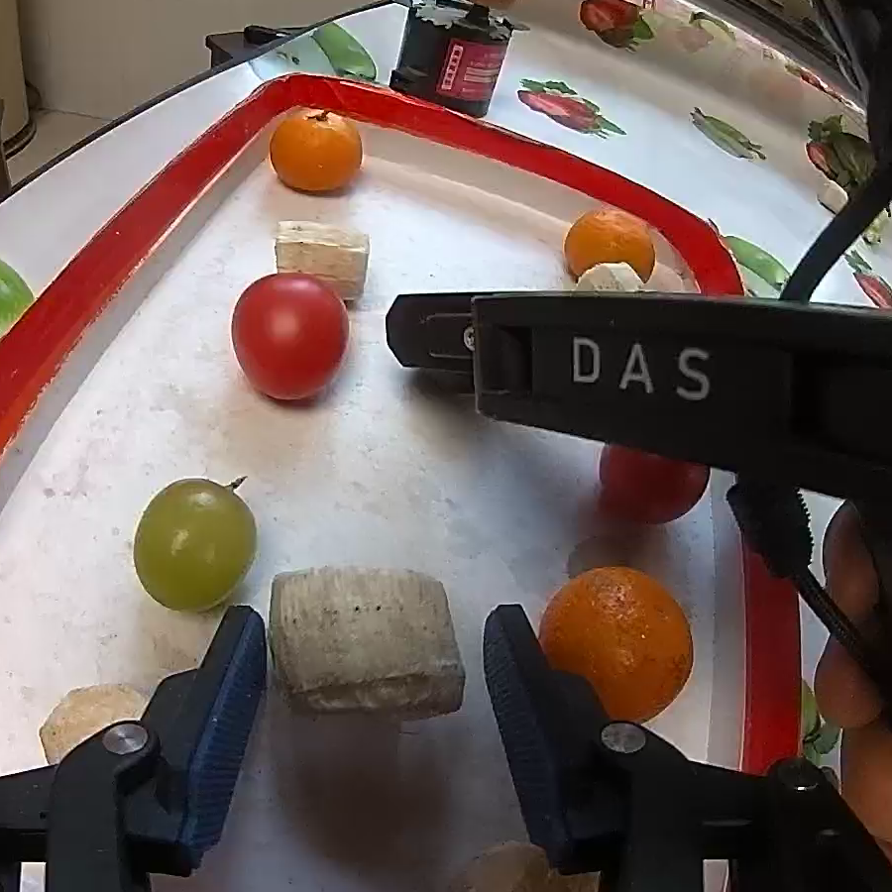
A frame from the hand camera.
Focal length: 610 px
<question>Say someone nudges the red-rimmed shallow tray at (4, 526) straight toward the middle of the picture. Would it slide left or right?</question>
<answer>right</answer>
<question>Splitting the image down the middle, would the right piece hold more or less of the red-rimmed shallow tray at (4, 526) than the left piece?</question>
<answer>less</answer>
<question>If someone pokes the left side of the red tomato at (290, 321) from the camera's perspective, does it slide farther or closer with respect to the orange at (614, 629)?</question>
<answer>closer</answer>
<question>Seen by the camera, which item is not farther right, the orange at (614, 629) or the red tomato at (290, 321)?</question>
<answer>the red tomato</answer>
